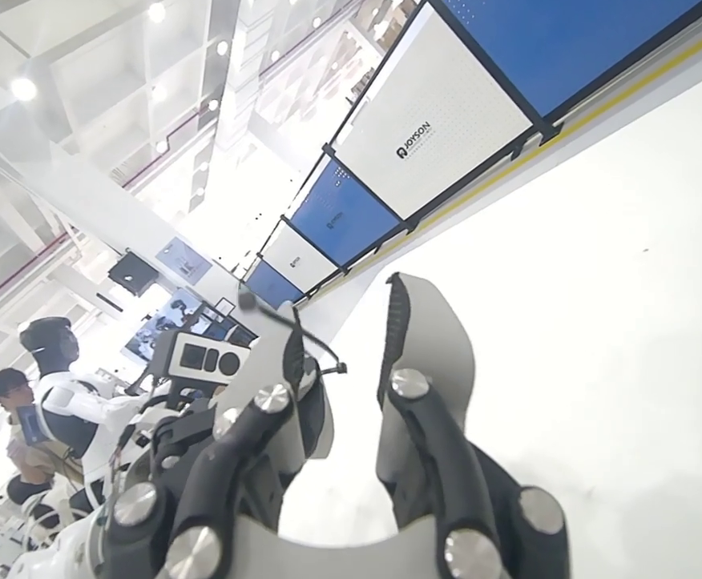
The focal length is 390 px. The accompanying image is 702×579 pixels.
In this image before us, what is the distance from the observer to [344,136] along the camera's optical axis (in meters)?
2.87

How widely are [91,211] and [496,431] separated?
16.037 ft

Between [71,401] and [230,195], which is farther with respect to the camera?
[230,195]

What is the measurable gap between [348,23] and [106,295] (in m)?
5.75

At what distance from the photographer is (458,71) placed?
7.087ft

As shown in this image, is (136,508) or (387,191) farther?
(387,191)

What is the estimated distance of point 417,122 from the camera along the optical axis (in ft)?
8.14

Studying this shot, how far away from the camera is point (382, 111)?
256.4cm

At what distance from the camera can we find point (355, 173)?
303.1cm

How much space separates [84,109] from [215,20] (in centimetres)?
216.9

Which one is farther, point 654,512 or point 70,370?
point 70,370

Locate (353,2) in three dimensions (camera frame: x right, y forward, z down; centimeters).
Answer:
(6.6, 633.6, -478.9)

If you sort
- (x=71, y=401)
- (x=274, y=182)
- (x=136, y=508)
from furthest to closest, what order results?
(x=274, y=182) → (x=71, y=401) → (x=136, y=508)

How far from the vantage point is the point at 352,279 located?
353.4cm

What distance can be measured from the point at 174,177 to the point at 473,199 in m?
5.11

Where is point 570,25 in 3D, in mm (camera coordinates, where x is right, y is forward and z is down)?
(1041, 1797, -1241)

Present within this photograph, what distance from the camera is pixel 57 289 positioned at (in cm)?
520.9

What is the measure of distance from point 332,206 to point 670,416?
3.36 metres

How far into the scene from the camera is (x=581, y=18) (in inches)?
69.35

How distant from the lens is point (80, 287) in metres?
5.08

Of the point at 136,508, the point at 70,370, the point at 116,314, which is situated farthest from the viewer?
the point at 116,314

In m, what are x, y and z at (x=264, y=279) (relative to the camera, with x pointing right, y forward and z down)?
(-1.131, 4.919, -0.136)

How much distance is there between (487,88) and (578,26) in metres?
0.46
